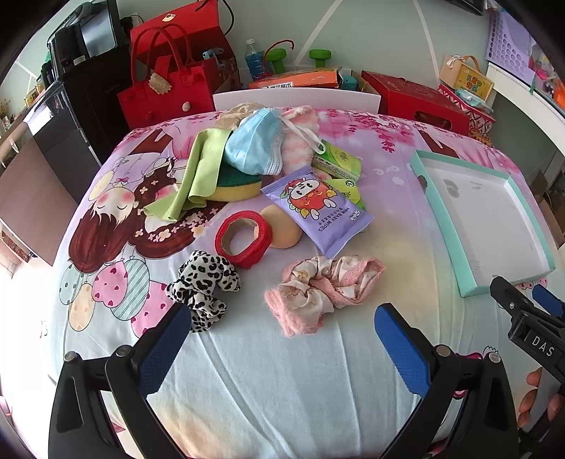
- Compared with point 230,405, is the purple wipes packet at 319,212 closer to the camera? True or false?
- false
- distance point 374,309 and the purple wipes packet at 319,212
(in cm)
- 10.5cm
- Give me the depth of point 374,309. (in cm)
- 17.9cm
